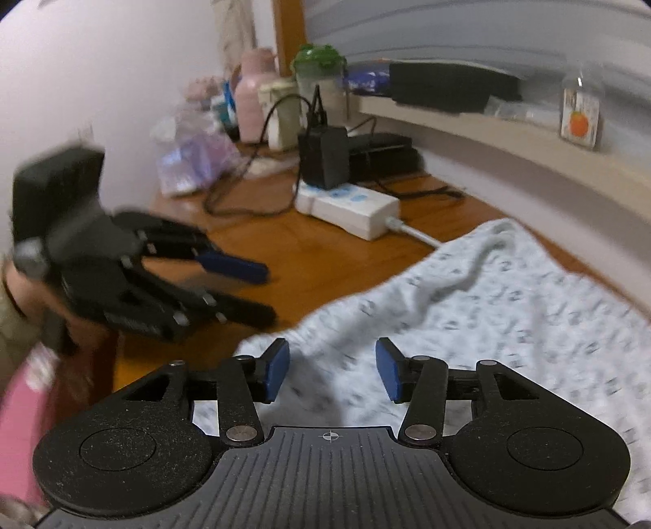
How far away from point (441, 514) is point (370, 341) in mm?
146

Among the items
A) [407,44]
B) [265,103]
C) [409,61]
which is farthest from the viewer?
[265,103]

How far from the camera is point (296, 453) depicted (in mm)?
49

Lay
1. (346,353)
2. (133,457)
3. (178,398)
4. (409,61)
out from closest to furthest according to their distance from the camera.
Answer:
(133,457) → (178,398) → (346,353) → (409,61)

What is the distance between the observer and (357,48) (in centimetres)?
57.1

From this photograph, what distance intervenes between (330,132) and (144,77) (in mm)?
1659

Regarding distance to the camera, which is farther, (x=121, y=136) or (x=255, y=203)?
(x=121, y=136)

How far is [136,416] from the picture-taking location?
53 mm

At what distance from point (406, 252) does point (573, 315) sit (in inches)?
6.23

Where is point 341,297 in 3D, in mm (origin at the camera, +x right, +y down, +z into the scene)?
(9, 20, 236)

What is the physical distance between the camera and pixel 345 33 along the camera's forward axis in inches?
23.13

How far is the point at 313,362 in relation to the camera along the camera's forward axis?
6.45 inches

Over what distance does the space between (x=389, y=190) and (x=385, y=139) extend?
8.6 cm

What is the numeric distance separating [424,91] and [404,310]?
294 mm

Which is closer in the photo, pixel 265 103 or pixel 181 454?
pixel 181 454

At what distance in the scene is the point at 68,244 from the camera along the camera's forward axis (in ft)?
0.514

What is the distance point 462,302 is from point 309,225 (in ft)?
0.627

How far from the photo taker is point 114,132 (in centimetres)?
131.4

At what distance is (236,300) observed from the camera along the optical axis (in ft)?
0.648

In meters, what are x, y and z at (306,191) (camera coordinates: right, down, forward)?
(-0.027, -0.091, 0.342)

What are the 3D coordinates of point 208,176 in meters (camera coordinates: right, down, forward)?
(-0.208, -0.161, 0.475)

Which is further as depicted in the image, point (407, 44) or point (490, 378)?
point (407, 44)

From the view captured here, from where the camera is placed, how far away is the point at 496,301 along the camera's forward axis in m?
0.192
